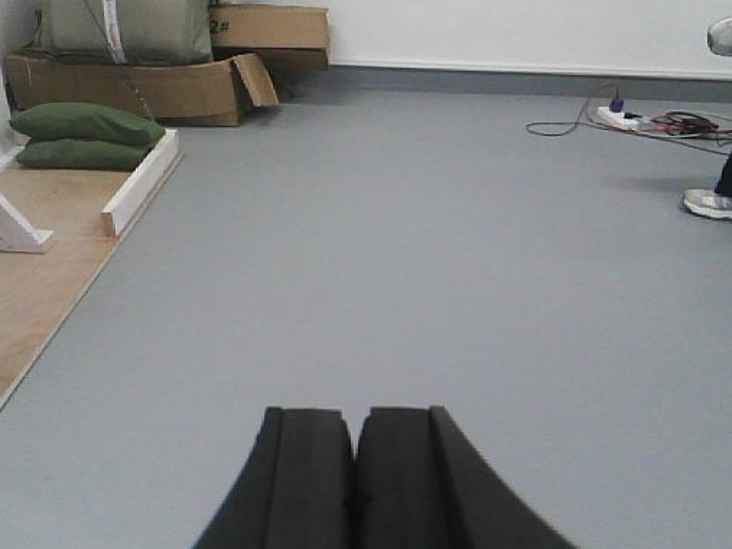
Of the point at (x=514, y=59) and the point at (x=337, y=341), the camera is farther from the point at (x=514, y=59).
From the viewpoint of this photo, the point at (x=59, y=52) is 2.64 m away.
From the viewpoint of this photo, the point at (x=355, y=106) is 3.09 m away.
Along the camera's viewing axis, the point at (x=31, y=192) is 2.23 m out.
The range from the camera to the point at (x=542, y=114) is 3.04 m.
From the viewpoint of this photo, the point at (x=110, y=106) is 2.79 m away.
